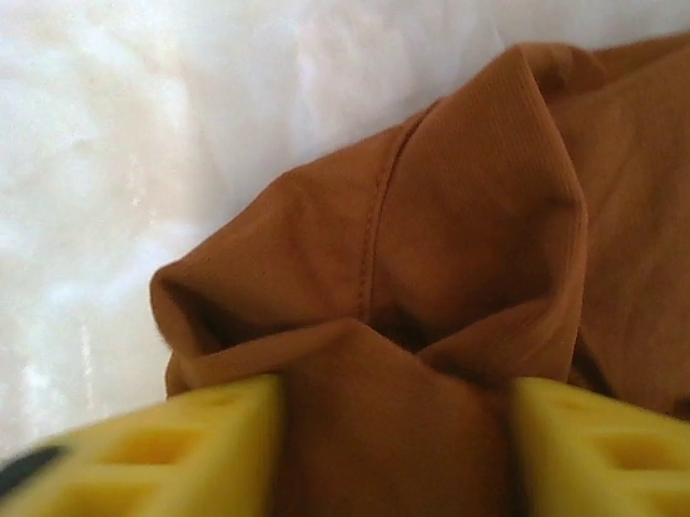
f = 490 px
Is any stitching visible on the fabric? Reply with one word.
Yes

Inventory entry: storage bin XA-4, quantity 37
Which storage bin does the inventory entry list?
The entry lists storage bin XA-4.

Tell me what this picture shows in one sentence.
A rumpled piece of brown fabric with a stitched seam lies on a pale, mottled surface, with two blurry yellow gripper fingers at the bottom edge.

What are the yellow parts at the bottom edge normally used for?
They are gripper fingers, used for grasping and holding objects.

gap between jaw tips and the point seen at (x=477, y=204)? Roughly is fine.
4 centimeters

